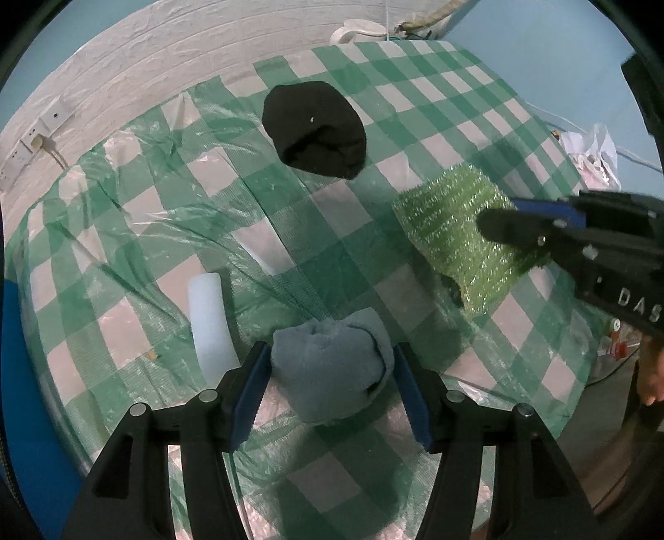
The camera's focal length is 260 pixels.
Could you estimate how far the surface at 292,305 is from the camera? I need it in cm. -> 13.9 cm
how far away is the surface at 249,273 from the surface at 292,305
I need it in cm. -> 3.0 cm
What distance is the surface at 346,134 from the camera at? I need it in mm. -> 127 mm
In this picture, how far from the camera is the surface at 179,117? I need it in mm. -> 140 mm
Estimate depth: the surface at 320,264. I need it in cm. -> 14.8 cm
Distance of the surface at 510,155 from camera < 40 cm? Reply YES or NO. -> YES
